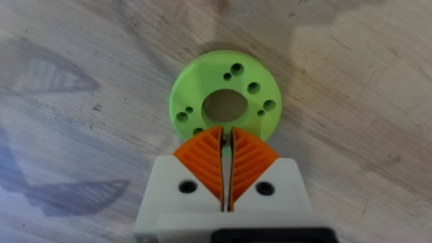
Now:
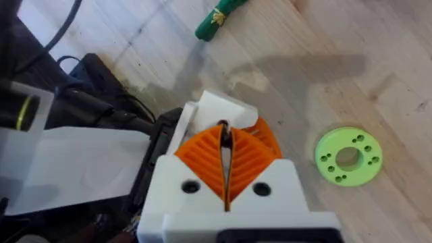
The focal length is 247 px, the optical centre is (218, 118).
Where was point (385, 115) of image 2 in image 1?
[253, 29]
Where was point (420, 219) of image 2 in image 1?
[364, 167]
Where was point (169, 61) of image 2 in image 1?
out of view
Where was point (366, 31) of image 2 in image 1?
out of view
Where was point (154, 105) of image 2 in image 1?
out of view
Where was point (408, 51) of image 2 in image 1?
out of view
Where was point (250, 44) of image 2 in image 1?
out of view
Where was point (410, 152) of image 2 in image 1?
[317, 78]
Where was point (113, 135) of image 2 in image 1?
out of view
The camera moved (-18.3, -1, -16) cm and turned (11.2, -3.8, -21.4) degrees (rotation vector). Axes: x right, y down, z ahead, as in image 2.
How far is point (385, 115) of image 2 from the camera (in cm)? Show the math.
Same point in image 1: (253, 29)
Lens distortion: small
Without the rotation = (253, 29) rotated by (-11.2, 3.8, 21.4) degrees = (288, 100)
Parallax in x = 288 - 385 = -97 px
Pixels from centre = 288 - 218 = 70 px
Depth = (focal length × move right - pixels from centre × move ahead) / parallax = (247 × (-18.3) - 70 × (-16)) / (-97) = (-4520.1 - (-1120)) / (-97) = -3400.1 / (-97) = 35.1 cm
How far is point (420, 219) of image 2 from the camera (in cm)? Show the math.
Same point in image 1: (364, 167)
Lens distortion: small
Without the rotation = (364, 167) rotated by (-11.2, 3.8, 21.4) degrees = (359, 284)
Parallax in y = 284 - 219 = 65 px
Pixels from centre = 284 - 118 = 166 px
Depth = (focal length × move down - pixels from centre × move ahead) / parallax = (247 × (-1) - 166 × (-16)) / 65 = (-247 - (-2656)) / 65 = 2409 / 65 = 37.1 cm
